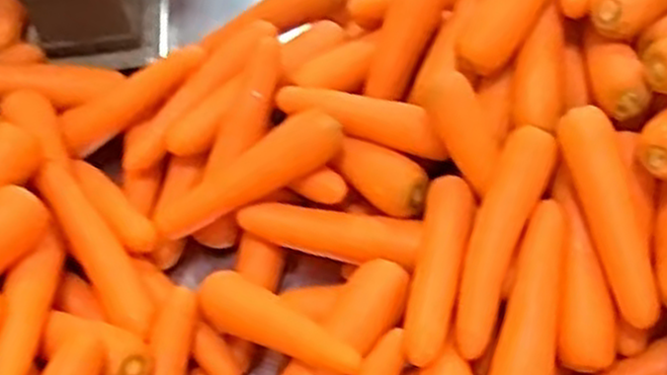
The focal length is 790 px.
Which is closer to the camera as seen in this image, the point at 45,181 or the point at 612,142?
the point at 612,142

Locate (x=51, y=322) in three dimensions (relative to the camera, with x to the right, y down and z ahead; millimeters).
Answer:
(-196, 97, 596)

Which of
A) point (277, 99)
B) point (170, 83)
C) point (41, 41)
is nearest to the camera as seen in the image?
point (277, 99)

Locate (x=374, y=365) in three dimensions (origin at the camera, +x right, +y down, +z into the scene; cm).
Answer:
(2.9, 12.6, 55.2)

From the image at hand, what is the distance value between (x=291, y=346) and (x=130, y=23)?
44.7 centimetres

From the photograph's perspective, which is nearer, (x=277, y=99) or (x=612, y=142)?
(x=612, y=142)

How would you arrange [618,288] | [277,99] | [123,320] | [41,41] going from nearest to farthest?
[618,288]
[123,320]
[277,99]
[41,41]

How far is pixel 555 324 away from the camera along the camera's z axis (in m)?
0.541

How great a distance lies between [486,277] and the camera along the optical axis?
1.806 feet

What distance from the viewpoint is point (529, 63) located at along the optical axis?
2.017ft

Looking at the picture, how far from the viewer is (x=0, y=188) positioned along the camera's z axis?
621mm

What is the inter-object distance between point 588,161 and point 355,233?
187 mm

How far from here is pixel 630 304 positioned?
531 millimetres

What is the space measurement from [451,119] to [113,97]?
1.090 feet

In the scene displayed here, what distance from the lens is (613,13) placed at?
57.4cm

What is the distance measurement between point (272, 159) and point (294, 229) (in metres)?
0.059

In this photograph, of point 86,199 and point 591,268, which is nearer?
point 591,268

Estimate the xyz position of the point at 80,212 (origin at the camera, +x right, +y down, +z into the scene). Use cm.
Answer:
(-19.4, 2.1, 65.8)

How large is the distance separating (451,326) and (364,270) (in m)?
0.081

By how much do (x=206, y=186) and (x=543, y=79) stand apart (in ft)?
0.964

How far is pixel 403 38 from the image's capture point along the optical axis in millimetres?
674

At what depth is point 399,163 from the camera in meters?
0.668

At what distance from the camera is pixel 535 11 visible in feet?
2.001
